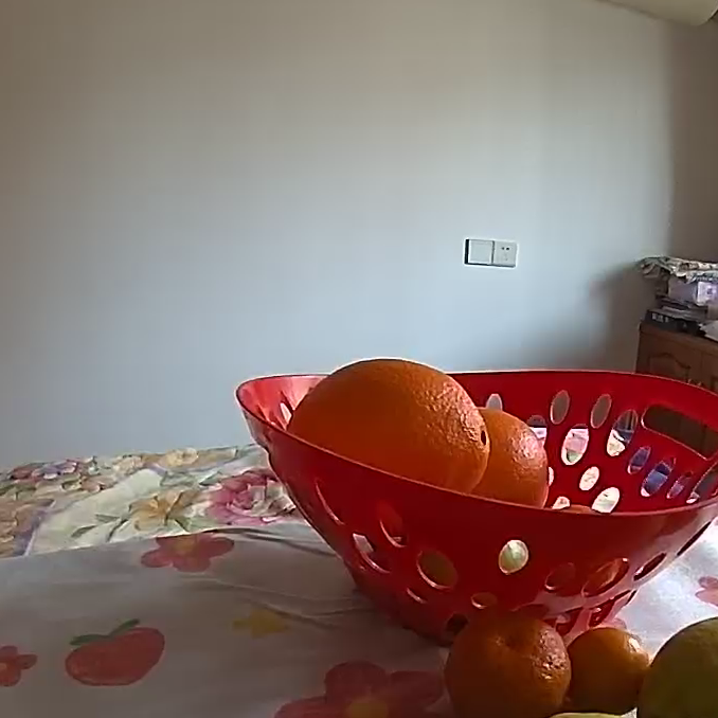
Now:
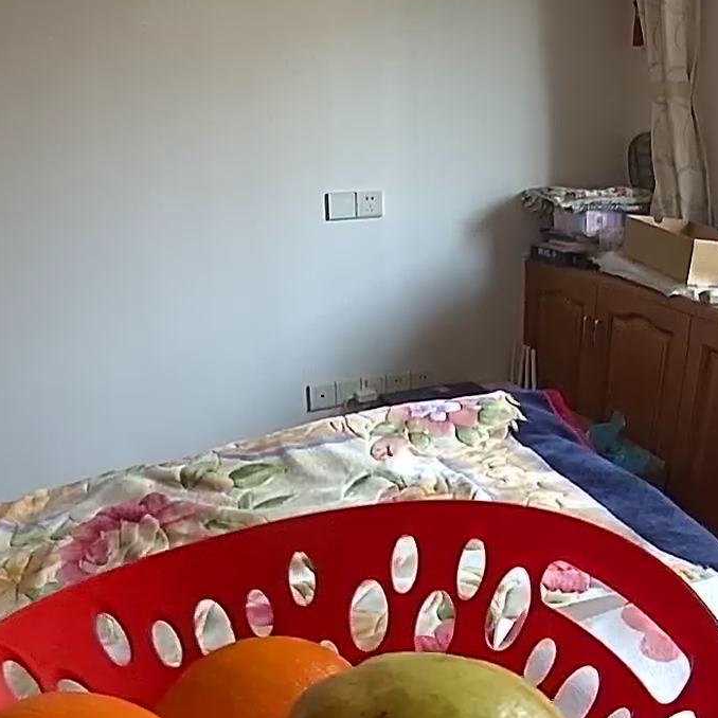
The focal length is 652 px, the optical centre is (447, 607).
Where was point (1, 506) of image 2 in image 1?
[152, 455]
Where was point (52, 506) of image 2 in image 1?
[201, 462]
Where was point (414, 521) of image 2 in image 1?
[568, 382]
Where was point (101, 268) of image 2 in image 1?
[257, 275]
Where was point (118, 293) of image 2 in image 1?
[269, 300]
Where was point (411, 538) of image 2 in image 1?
[565, 393]
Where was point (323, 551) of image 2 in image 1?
[510, 394]
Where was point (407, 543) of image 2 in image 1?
[561, 397]
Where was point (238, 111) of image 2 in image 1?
[395, 153]
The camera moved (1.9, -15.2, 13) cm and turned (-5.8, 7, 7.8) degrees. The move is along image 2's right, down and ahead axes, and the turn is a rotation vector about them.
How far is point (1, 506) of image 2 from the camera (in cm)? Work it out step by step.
In image 1: (152, 455)
Lens distortion: too large to triangulate
Depth by eye ≈ 99.4 cm
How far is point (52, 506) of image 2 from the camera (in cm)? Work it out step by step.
In image 1: (201, 462)
Lens distortion: too large to triangulate
Depth by eye ≈ 100.5 cm
